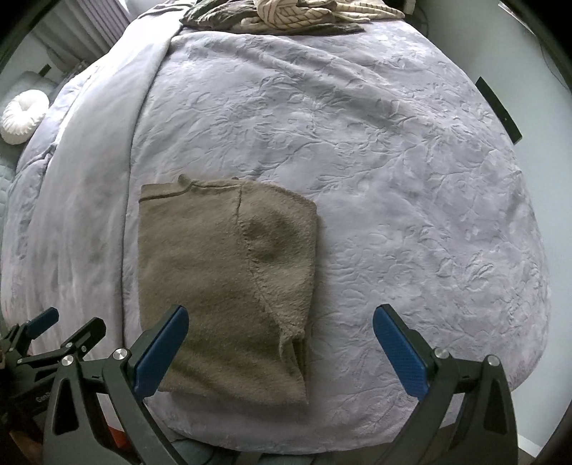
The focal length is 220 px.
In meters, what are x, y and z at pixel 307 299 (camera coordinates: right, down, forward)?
(0.025, 0.055, 0.214)

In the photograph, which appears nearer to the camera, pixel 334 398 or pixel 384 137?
pixel 334 398

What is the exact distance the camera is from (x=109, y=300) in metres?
0.278

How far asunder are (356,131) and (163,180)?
31.3 centimetres

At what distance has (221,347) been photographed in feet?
0.698

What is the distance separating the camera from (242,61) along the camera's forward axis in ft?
1.085

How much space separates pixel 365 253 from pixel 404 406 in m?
0.210

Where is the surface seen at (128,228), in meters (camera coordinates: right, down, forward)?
(-0.260, -0.027, 0.310)

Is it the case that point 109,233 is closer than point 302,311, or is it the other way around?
point 302,311

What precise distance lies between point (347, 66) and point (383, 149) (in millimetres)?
176

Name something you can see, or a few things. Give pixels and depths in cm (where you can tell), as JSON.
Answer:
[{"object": "round white cushion", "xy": [23, 116]}, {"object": "lavender bedspread", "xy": [393, 186], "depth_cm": 26.7}, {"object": "olive-brown knit garment", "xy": [222, 282], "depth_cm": 22.5}]

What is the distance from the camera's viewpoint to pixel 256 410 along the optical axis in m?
0.221

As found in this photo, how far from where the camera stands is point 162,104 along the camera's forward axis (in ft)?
1.164

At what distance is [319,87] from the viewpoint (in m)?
0.293

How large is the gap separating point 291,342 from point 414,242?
191 millimetres

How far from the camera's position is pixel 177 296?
0.752 ft

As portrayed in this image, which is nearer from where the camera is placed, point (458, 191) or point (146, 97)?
point (458, 191)

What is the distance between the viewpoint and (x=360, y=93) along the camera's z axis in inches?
10.90
